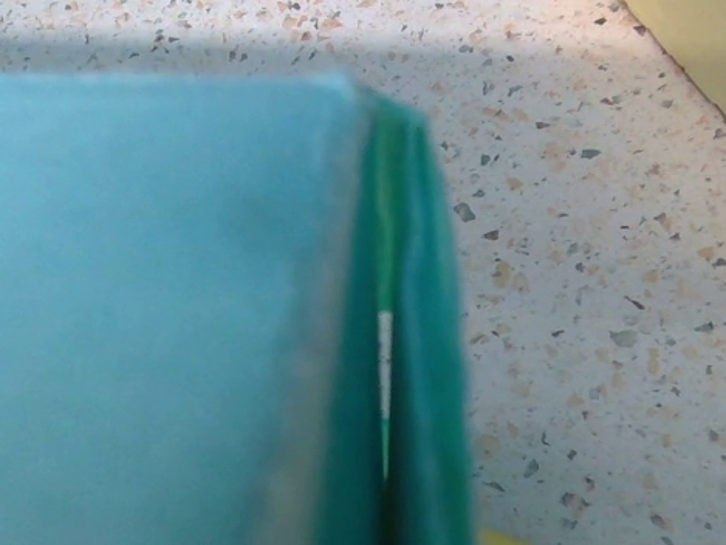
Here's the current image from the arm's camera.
Q: Not the pixel distance, the real one: how far is the point at column 505, row 392 from the point at column 71, row 284? (Unit: cm) Round it.
A: 9 centimetres
Q: closer to camera: the point at column 440, row 102 or the point at column 146, row 383?
A: the point at column 146, row 383
Q: Checking: how far is the point at column 263, row 185 from my camera right now? (Unit: cm) Round it.
A: 14 centimetres
Q: i need the depth for the point at column 612, row 407
(Unit: cm) Round it.
A: 11 centimetres
Q: Distance of the point at column 246, row 281 from the lens? (Unit: cm) Round it.
A: 12 centimetres
Q: What distance separates the point at column 71, row 284 from the camera? (Unit: cm) Round it.
A: 13 centimetres
Q: what depth is the point at column 505, row 392 at
(Unit: cm) Round it.
A: 11 centimetres
